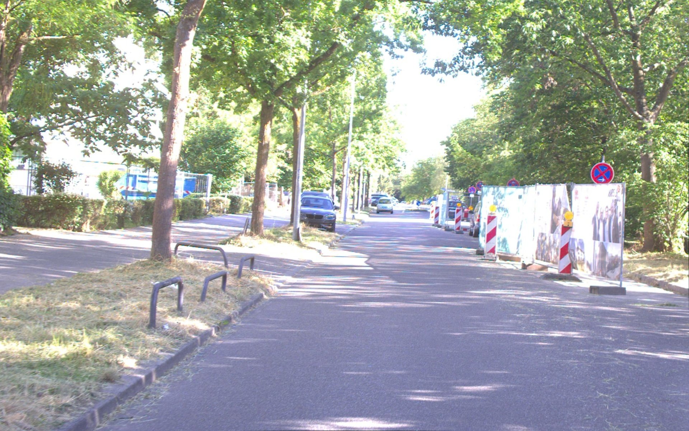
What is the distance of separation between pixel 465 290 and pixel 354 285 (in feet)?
6.44

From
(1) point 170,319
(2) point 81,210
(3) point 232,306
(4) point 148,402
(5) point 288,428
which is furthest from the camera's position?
(2) point 81,210

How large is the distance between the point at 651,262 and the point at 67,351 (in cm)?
2326

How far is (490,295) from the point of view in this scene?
19.8 m

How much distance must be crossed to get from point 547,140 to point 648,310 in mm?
31579

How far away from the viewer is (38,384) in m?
8.41

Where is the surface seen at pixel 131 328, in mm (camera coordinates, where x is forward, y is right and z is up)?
(11724, -2009, -1112)

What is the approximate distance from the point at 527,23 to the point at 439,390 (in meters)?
26.3

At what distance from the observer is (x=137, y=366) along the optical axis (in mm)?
9874

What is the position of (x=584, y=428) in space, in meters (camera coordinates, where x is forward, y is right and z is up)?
(8.41, 1.66, -1.48)

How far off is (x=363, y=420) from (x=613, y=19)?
1342 inches

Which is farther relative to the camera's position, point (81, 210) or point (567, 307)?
point (81, 210)

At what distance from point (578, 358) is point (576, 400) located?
250 centimetres

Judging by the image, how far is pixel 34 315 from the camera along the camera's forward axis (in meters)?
12.3

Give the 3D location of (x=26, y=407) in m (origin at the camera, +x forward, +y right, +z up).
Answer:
(7.41, -1.90, -1.18)

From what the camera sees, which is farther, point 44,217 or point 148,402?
point 44,217

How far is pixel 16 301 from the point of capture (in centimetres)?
1364

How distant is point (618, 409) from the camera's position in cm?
923

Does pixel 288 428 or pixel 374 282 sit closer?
pixel 288 428

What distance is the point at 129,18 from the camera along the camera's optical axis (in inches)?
1065

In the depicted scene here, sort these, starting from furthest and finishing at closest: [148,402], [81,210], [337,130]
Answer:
[337,130]
[81,210]
[148,402]

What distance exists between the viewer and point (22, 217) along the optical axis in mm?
26502

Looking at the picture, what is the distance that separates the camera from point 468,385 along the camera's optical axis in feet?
33.5
